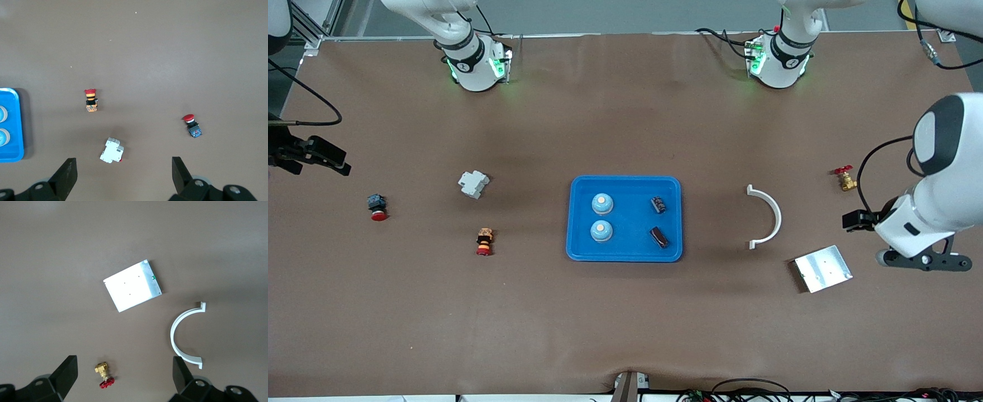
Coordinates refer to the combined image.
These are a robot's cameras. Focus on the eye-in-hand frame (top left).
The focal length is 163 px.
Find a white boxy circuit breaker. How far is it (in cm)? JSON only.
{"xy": [111, 150], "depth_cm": 56.3}
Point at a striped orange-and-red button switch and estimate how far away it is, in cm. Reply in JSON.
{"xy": [91, 98], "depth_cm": 55.4}
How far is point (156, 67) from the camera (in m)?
0.57
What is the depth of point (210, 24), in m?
0.56
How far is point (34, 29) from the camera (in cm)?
55.8
